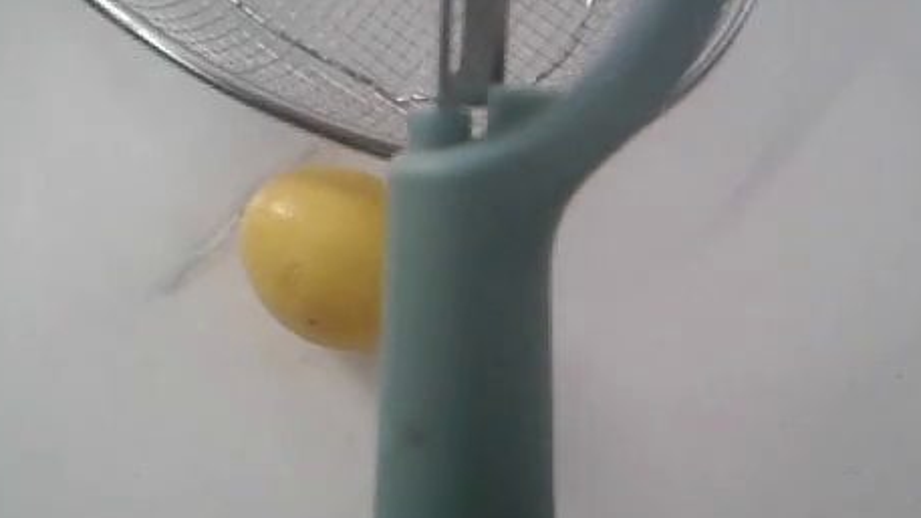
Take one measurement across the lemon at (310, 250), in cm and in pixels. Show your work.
True size ≈ 5.5 cm
Opposite edges: (306, 336), (315, 165)
Size in pixels = sqrt((315 - 306)^2 + (336 - 165)^2) = 171 px
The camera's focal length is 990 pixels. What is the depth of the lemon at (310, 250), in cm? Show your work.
Depth = focal length * true size / size in pixels = 990 * 5.5 / 171 = 31.8 cm
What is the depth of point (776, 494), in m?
0.35
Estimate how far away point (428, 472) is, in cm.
10.2
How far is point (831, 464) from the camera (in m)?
0.35
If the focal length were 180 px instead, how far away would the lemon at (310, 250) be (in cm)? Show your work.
Depth = focal length * true size / size in pixels = 180 * 5.5 / 171 = 5.8 cm
